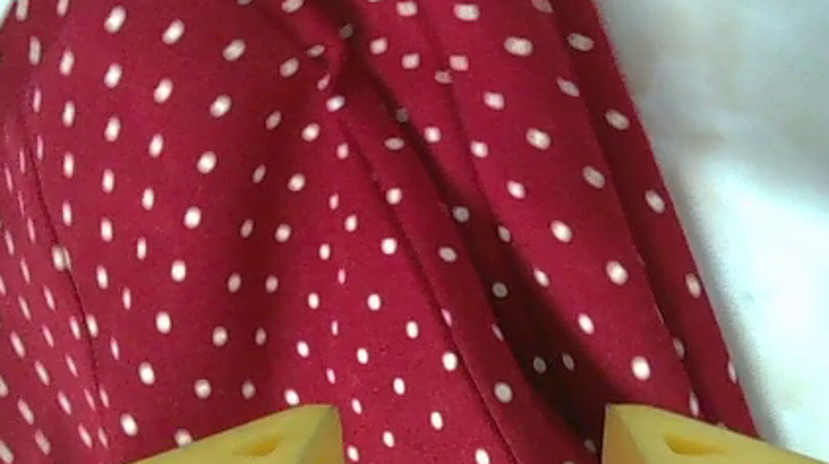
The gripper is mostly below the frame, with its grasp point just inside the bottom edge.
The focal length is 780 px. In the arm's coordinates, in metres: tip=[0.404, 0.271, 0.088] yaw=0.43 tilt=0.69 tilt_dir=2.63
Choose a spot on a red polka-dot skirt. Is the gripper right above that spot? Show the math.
Red polka-dot skirt: at (321, 154)
Going straight down, the gripper lands at: (603, 365)
Gap right in the picture ~ -0.062 m
Gap up in the picture ~ 0.042 m
Picture right, in the arm's axes = (cos(yaw), sin(yaw)) = (cos(0.43), sin(0.43)) = (0.909, 0.417)
Picture up, in the arm's axes = (-sin(yaw), cos(yaw)) = (-0.417, 0.909)
Move = gap right * picture right + gap up * picture up = -0.062 * (0.909, 0.417) + 0.042 * (-0.417, 0.909) = (-0.074, 0.012) m
Target = tip + move = (0.404, 0.271) + (-0.074, 0.012) = (0.330, 0.283) m
Distance to move = sqrt((-0.074)**2 + 0.012**2) = 0.075 m
Lined up (within 0.02 m)? 0.075 >= 0.02, so no
